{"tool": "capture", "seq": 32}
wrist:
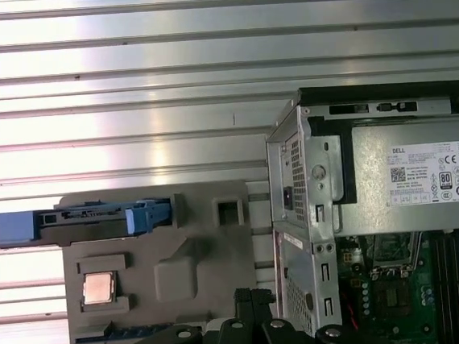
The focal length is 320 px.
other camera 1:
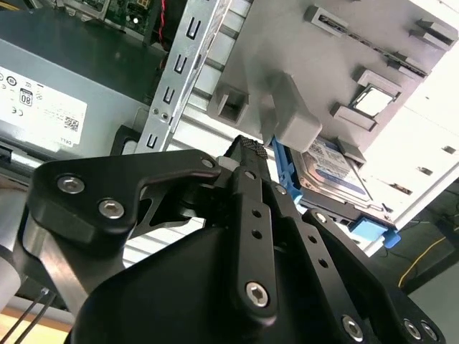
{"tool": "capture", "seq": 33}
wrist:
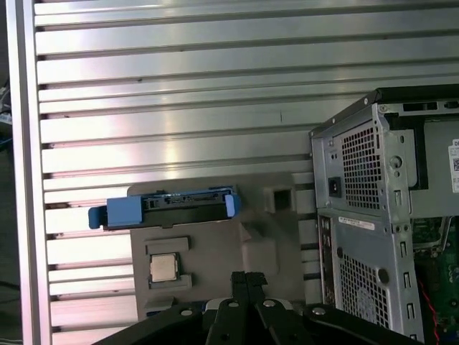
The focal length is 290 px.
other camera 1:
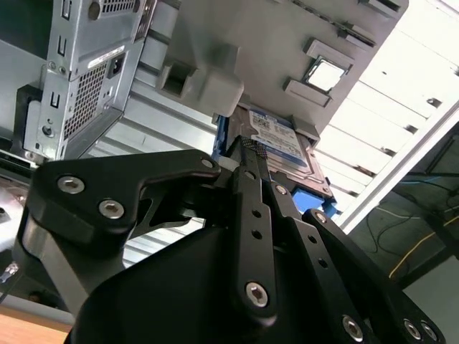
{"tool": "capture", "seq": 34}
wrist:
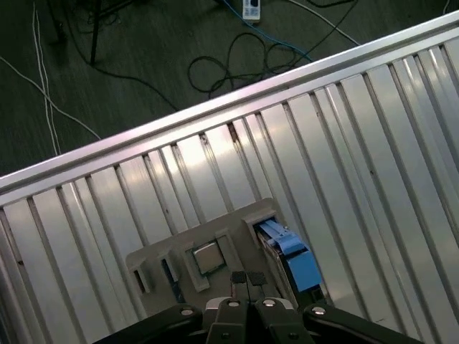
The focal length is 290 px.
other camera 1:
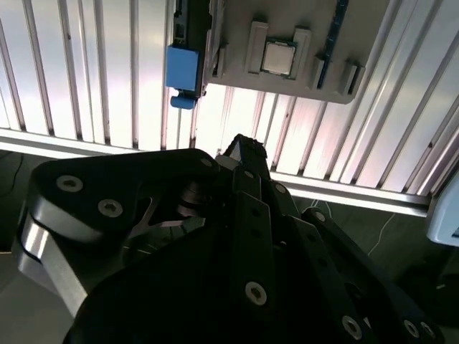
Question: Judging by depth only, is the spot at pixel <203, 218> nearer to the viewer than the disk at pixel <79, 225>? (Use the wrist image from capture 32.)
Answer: no

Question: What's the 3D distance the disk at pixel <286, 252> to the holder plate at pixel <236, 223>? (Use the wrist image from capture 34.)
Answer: approx. 0.159 meters

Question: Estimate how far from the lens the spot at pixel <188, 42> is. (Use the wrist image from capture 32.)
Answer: approx. 0.391 meters

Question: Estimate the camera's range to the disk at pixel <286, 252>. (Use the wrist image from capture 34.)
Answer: approx. 0.213 meters

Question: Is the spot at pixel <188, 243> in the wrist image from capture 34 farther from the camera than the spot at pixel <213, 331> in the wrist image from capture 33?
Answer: yes

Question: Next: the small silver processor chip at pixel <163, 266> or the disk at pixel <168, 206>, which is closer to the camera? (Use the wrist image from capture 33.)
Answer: the disk

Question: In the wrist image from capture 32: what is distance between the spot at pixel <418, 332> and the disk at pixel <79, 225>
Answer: approx. 0.375 meters

